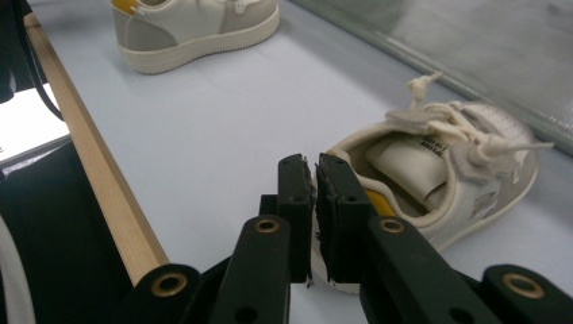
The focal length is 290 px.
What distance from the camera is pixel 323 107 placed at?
0.786 feet

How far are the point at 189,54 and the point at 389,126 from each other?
20.8 centimetres

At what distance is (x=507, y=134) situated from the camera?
0.161m

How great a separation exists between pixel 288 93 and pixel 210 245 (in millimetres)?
142

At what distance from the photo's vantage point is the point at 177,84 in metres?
0.261

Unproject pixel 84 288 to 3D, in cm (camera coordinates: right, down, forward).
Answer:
(-16.0, 10.1, 23.2)

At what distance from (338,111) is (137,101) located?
6.63 inches

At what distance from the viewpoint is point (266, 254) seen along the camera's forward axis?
0.201 feet

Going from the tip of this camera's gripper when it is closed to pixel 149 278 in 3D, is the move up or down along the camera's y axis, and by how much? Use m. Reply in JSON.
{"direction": "down", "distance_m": 0.016}

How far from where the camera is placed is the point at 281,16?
34.3cm

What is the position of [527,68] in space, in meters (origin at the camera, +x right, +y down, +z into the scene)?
(0.222, -0.086, 0.268)

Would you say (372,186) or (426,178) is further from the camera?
(426,178)

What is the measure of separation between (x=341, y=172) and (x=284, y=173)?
1.8cm

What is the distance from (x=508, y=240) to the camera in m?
0.166

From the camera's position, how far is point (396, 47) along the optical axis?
28.6 centimetres

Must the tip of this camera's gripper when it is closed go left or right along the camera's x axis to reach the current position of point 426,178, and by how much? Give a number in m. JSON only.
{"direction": "right", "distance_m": 0.057}

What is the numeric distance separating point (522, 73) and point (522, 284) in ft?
0.940

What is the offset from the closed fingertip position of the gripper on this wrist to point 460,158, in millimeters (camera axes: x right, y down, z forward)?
(68, -8, 17)

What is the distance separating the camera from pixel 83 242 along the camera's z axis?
0.253m

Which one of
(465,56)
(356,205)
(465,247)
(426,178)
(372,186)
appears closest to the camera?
(356,205)

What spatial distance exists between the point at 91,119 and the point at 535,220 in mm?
322

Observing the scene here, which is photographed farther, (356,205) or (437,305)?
(356,205)

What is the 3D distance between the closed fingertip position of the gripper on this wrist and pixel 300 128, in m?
0.116

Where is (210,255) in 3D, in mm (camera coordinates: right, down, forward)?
(-42, 52, 162)

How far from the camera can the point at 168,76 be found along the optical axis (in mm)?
269

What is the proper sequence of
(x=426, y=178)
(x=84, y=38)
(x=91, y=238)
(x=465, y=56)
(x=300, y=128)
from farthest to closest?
(x=84, y=38) > (x=465, y=56) > (x=91, y=238) > (x=300, y=128) > (x=426, y=178)

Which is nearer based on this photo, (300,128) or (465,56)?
(300,128)
